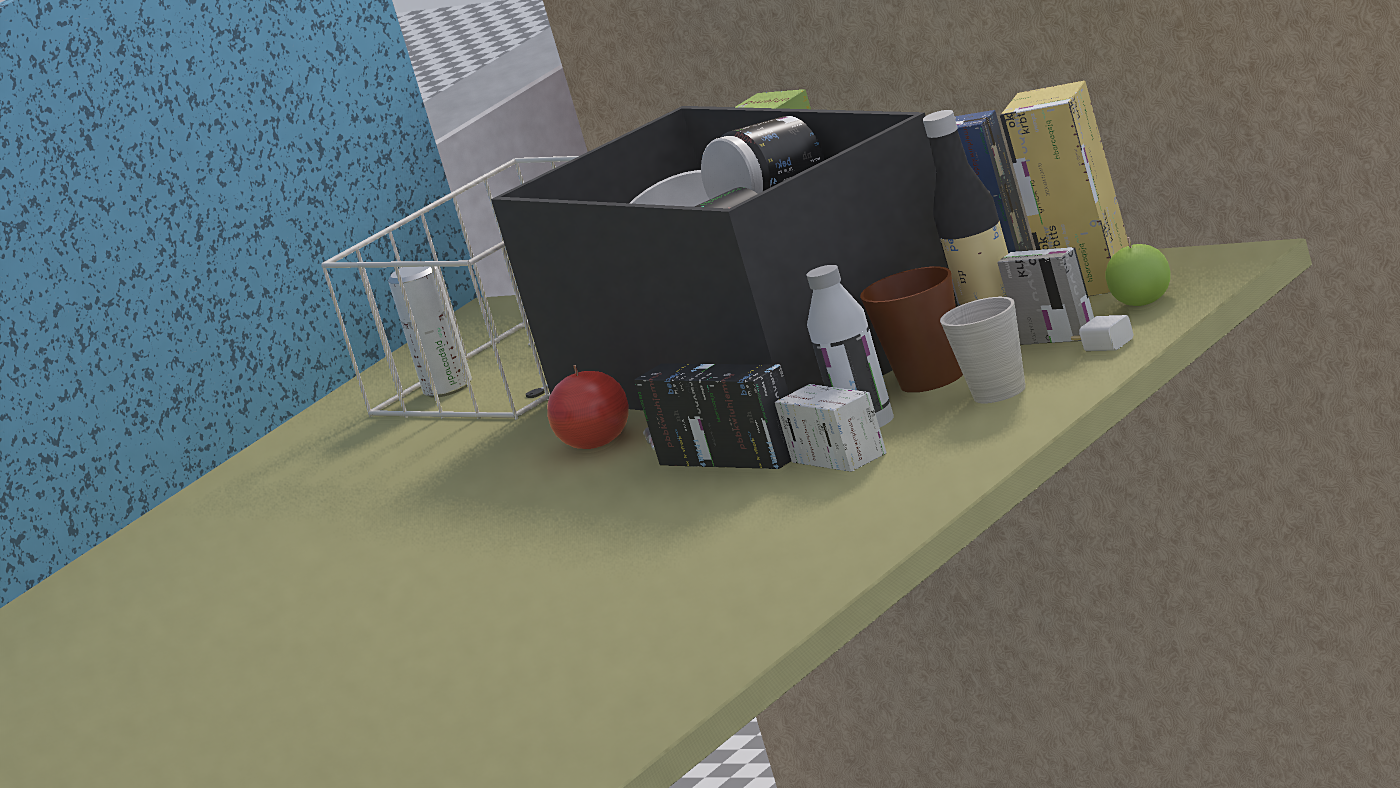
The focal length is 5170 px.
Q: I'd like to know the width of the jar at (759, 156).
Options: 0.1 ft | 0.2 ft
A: 0.2 ft
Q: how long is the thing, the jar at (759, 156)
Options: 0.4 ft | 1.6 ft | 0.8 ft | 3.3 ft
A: 0.4 ft
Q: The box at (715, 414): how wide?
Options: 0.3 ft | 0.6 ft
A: 0.3 ft
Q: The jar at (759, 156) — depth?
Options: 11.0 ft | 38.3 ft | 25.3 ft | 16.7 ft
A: 16.7 ft
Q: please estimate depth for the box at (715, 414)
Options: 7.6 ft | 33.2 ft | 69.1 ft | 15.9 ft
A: 15.9 ft
